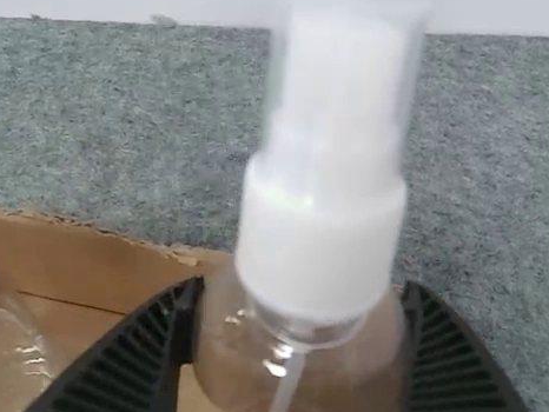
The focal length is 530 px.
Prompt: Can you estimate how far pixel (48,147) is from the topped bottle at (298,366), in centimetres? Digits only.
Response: 18.3

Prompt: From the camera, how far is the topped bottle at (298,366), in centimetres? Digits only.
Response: 10.5

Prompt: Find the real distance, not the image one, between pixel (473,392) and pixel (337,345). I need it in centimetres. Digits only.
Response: 2.6

